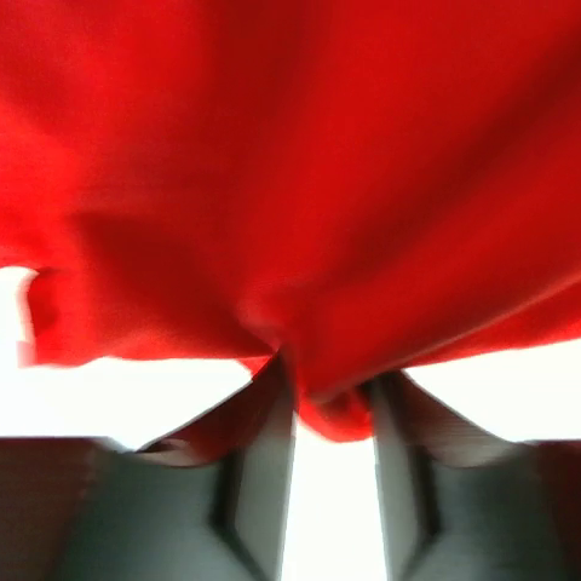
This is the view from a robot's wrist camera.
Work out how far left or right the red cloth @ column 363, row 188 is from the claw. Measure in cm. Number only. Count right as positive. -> +0.7
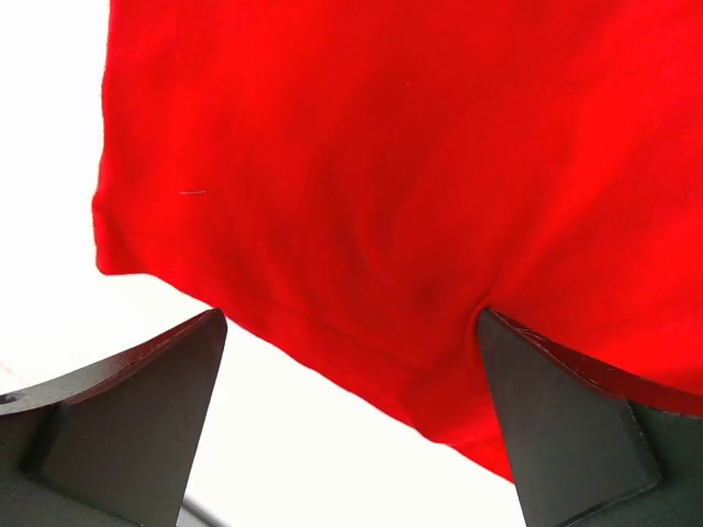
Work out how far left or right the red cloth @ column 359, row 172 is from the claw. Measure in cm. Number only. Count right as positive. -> +0.3
